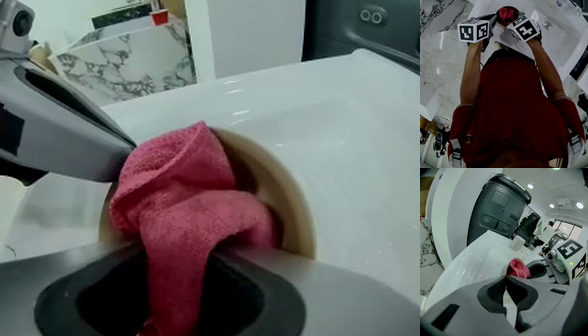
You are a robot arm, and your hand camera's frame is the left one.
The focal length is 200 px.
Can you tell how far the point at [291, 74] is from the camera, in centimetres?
Somewhere near 23.9 cm.
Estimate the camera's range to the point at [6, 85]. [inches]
I'd estimate 2.3 in.
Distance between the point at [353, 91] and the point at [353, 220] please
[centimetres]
15.7 cm
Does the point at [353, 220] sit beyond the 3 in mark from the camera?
yep
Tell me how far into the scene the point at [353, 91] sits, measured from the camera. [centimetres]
22.6 cm.
